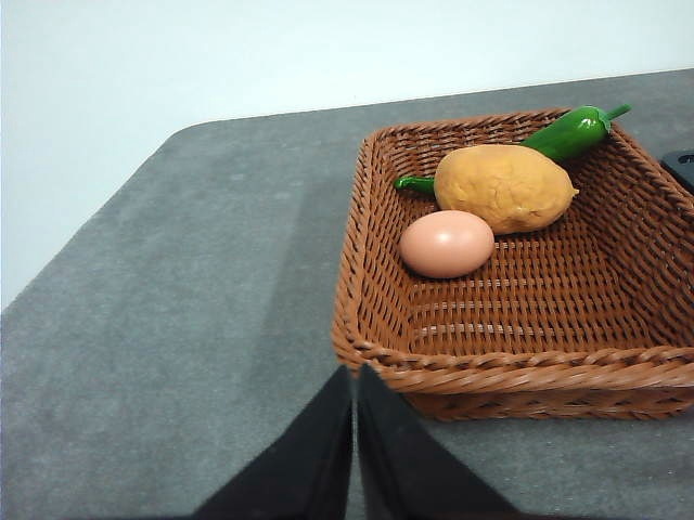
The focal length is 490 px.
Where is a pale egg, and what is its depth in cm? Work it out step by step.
Location: (445, 244)
Edges: (399, 244), (495, 244)
Apparent size = 495 - 399 = 96 px
Real size ≈ 6.0 cm
Depth = focal length * real size / apparent size = 490 * 6.0 / 96 = 30.6 cm
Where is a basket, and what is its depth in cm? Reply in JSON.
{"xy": [510, 379], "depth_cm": 18.9}
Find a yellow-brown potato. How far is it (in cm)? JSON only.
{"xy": [504, 187], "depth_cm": 32.1}
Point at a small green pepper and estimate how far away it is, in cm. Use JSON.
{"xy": [572, 130], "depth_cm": 36.2}
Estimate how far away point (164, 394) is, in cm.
28.2
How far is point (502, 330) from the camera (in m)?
0.281
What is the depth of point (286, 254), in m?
0.393
